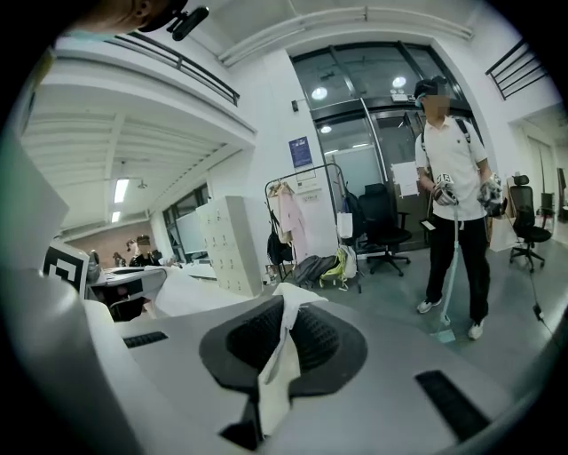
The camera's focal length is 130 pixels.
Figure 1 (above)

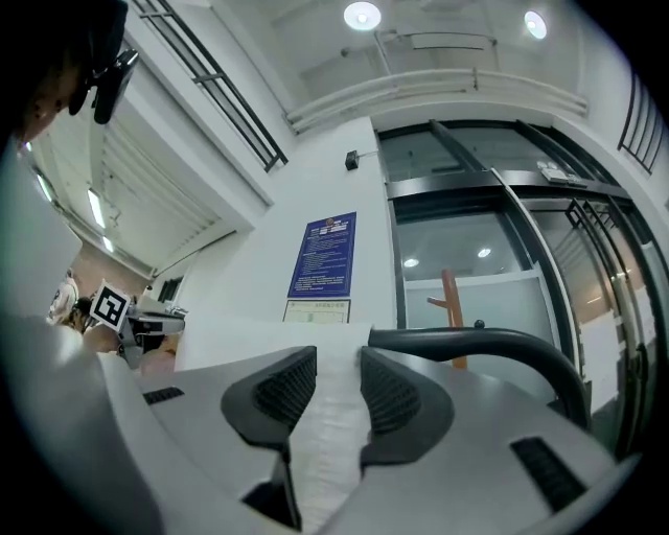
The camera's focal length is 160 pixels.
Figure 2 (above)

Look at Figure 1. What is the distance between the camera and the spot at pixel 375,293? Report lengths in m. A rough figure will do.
1.3m.
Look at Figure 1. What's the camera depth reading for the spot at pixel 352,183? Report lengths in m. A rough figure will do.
It's 2.1m away.
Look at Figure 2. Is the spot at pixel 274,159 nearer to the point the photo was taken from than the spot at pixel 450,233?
no
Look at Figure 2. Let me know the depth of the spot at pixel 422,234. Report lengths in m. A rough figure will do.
1.0m from the camera.
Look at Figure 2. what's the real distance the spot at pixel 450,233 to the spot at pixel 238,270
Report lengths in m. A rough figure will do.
About 1.5m.
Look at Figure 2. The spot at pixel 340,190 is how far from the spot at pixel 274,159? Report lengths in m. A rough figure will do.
Roughly 1.4m.
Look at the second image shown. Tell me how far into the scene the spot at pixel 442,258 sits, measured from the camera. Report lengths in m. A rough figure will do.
It's about 0.9m away.
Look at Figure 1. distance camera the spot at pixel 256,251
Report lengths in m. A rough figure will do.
That's 2.6m.
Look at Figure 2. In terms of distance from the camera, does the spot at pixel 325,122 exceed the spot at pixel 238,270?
yes
